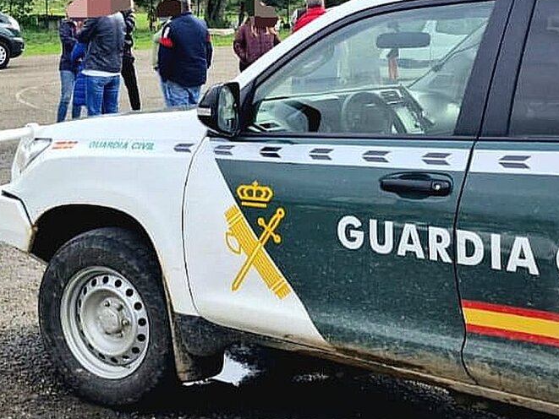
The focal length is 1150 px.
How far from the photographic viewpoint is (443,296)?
381 centimetres

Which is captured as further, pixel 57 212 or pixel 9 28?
pixel 9 28

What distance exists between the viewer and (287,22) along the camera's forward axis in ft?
162

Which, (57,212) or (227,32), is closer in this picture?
(57,212)

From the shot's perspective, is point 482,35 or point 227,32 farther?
point 227,32

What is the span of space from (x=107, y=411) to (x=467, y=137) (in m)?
2.13

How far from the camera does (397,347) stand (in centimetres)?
399

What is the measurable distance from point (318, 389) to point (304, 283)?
1.37 metres

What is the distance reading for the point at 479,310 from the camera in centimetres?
373

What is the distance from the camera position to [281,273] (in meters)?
4.26

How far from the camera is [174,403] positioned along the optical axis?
5.09 meters

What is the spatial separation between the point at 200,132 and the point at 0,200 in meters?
1.34

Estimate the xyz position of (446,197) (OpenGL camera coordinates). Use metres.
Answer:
(0.55, 0.04, -3.77)

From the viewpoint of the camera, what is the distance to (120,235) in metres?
4.94

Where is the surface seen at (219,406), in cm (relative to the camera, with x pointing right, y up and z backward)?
(-27, -88, -513)

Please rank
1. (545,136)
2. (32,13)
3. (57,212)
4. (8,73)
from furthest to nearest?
(32,13)
(8,73)
(57,212)
(545,136)

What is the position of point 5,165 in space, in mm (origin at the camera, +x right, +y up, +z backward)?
(-2826, 458, -11836)

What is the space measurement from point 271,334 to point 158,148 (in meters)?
0.91

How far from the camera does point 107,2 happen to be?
39.4 feet

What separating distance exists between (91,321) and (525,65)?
2357mm

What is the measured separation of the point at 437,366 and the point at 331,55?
1277 millimetres

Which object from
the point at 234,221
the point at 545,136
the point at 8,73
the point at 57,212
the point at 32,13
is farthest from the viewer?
the point at 32,13

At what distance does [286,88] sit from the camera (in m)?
4.46
